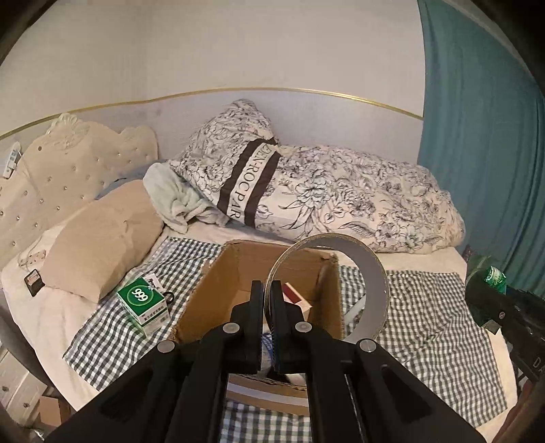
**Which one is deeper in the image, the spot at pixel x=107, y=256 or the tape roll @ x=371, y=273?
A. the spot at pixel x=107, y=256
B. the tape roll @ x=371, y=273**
A

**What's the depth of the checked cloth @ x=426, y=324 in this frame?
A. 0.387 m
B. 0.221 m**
A

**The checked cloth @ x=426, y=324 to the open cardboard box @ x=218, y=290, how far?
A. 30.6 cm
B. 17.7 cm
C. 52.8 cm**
C

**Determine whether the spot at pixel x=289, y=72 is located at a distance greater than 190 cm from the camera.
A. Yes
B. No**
B

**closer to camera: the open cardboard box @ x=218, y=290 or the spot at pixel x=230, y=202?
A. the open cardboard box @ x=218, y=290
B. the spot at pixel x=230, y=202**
A

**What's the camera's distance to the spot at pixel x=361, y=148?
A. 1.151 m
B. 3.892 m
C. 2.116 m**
A

